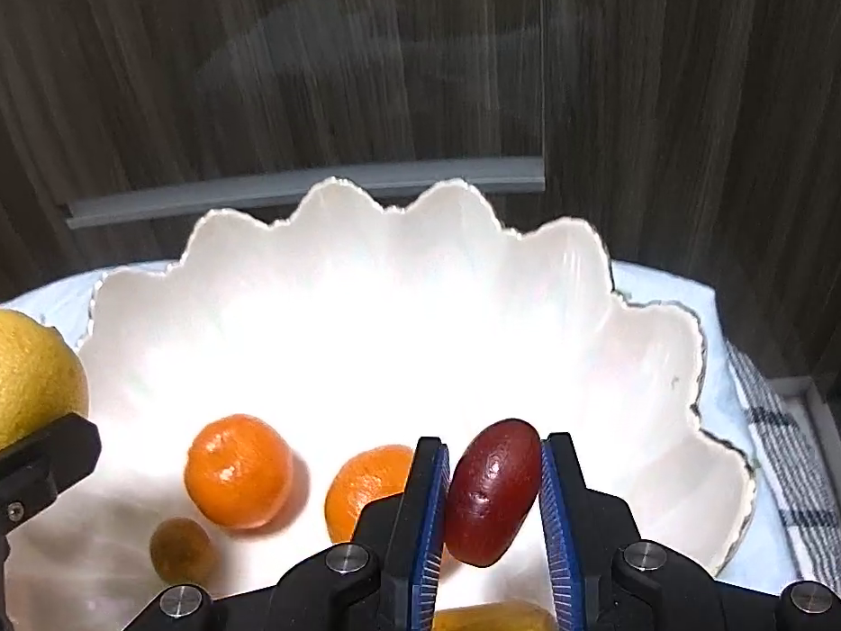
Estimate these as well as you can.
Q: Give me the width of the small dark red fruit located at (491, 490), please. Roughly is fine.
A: 2 centimetres.
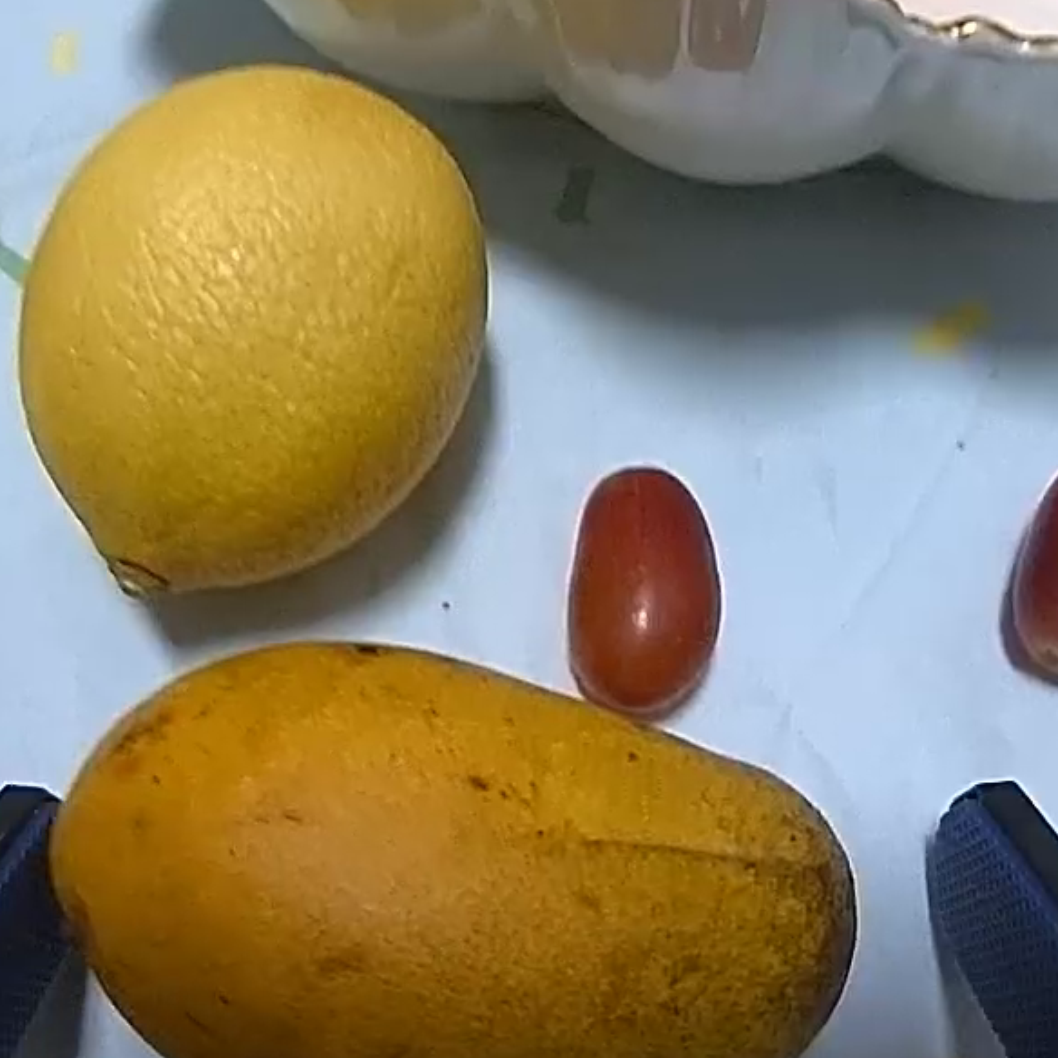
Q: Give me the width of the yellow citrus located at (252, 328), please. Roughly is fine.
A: 5 centimetres.
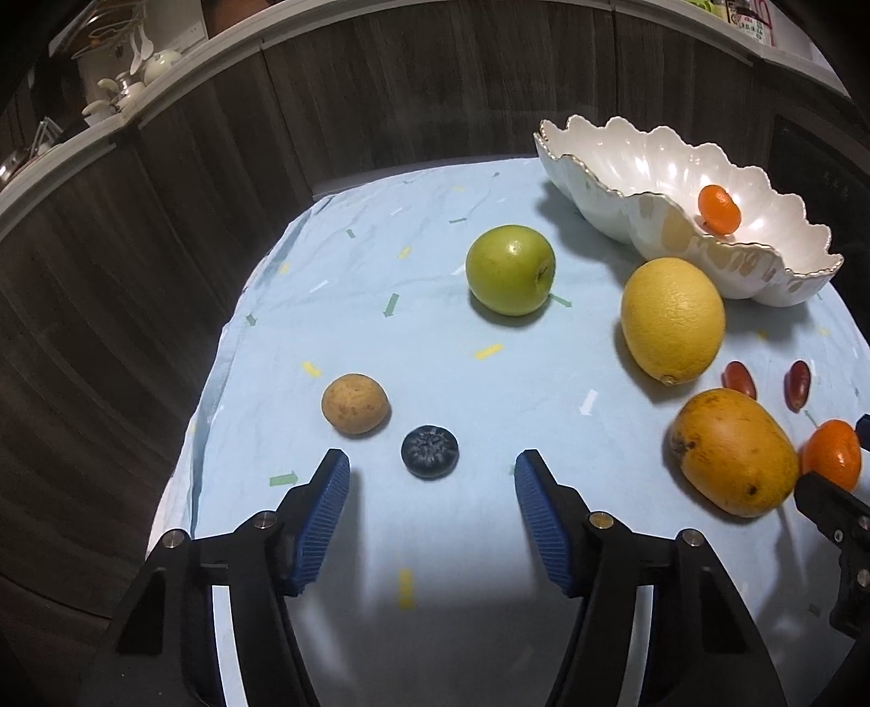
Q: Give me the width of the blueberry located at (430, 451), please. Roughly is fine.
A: 2 centimetres.
